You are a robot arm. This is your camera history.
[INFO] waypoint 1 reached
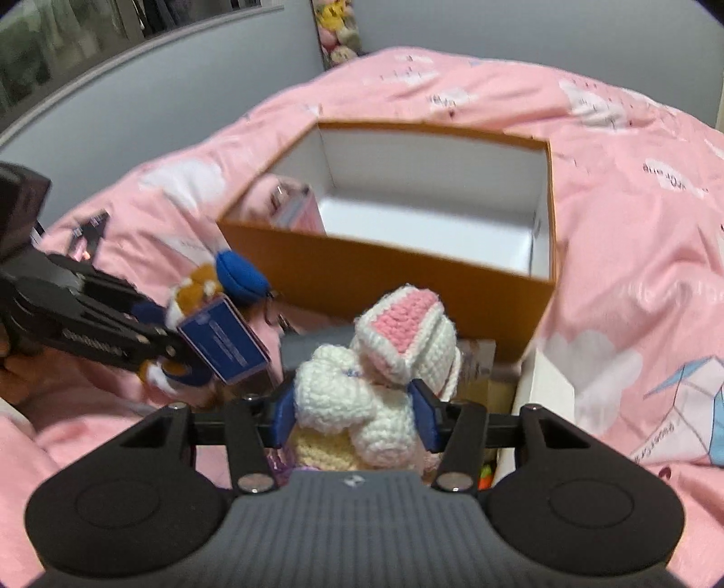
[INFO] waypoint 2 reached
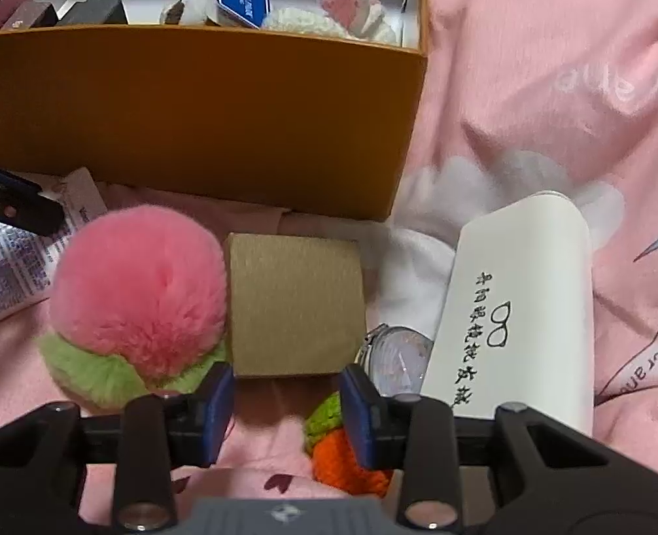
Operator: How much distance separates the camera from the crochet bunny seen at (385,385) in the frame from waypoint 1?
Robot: 0.131 metres
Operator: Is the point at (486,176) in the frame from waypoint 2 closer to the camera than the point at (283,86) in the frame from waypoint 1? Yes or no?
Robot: Yes
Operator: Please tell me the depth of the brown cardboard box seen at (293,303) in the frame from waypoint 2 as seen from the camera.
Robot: 0.200 metres
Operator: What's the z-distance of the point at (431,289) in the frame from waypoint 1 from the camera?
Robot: 0.252 metres
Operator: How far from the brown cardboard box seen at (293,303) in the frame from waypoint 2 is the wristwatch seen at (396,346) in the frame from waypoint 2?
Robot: 0.047 metres
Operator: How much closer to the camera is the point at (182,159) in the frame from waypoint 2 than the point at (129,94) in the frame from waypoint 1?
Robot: 0.790 metres
